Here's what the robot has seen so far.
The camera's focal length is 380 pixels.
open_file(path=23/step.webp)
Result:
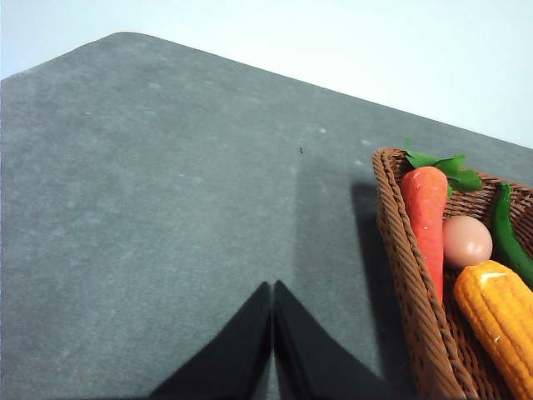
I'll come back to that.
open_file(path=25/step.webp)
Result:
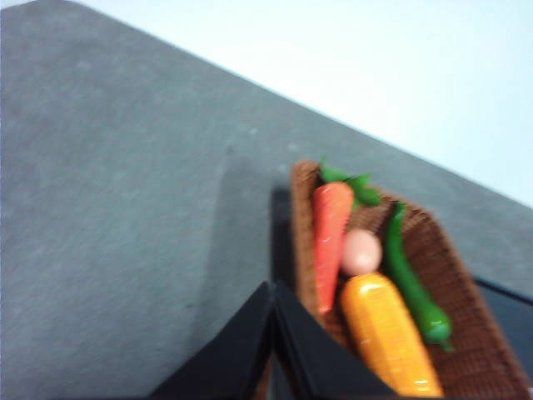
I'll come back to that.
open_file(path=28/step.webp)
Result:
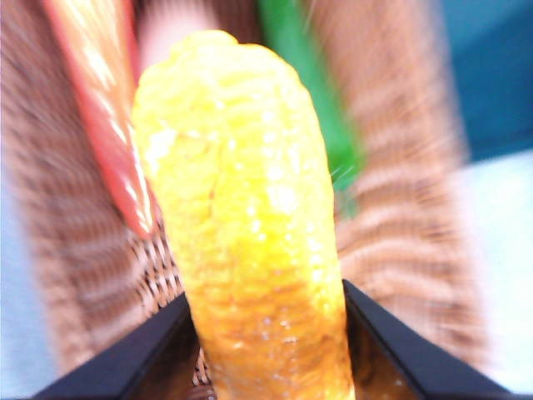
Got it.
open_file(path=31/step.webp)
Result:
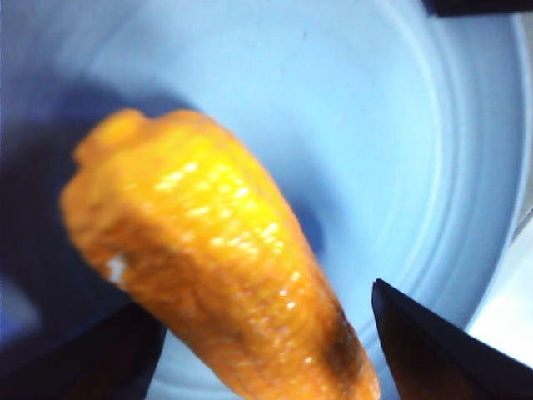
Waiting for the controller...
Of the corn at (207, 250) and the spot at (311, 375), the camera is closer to the corn at (207, 250).
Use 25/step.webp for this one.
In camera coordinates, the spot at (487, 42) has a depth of 27 inches.
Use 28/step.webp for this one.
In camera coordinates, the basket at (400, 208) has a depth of 8 inches.
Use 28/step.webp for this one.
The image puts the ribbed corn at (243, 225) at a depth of 3 inches.
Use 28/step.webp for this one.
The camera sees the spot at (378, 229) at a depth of 9 inches.
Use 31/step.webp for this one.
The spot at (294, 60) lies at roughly 5 inches from the camera.
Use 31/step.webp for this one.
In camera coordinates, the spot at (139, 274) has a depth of 3 inches.
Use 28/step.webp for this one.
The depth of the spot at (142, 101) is 3 inches.
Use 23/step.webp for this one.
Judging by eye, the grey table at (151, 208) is 13 inches from the camera.
